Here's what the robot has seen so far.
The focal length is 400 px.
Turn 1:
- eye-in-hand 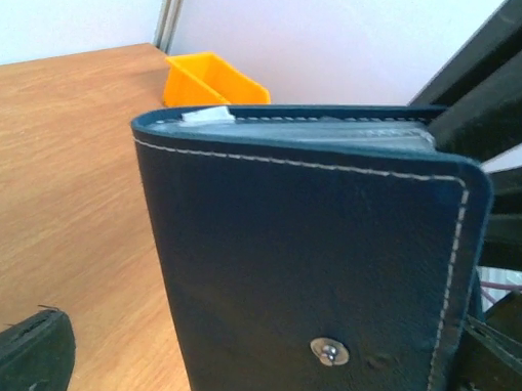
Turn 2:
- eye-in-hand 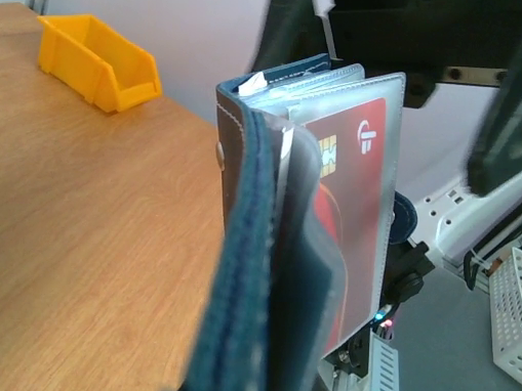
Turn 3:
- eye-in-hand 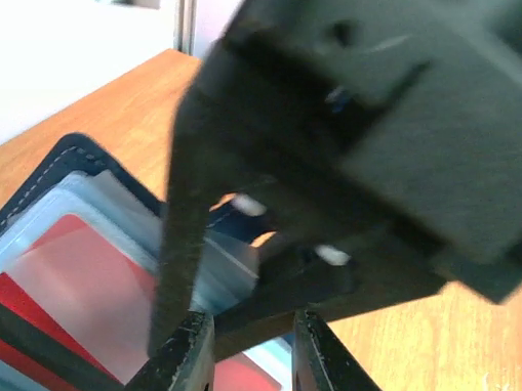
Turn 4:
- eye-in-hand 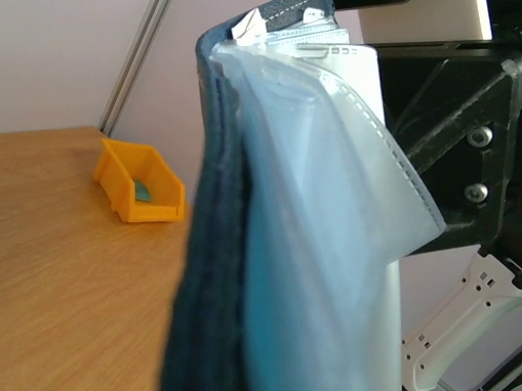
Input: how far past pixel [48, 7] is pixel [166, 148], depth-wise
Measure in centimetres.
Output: 28.1 cm
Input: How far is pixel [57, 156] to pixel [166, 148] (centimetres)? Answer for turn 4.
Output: 24.9 cm
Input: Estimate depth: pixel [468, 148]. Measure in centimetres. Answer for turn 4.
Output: 13.7 cm
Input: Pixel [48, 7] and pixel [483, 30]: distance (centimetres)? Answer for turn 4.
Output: 72.0 cm
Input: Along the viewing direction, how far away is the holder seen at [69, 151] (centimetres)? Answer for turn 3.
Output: 10.1 cm
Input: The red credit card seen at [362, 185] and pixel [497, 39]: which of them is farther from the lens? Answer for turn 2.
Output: Pixel [497, 39]
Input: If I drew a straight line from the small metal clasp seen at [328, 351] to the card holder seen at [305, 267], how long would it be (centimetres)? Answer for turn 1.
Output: 2.1 cm
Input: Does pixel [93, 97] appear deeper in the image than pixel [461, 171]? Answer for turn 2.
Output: No
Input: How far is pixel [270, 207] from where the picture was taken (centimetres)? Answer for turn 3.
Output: 7.9 cm
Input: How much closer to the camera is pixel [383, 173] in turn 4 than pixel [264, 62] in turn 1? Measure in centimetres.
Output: 67.9 cm
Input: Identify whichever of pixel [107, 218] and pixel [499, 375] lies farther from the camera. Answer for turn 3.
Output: Pixel [499, 375]
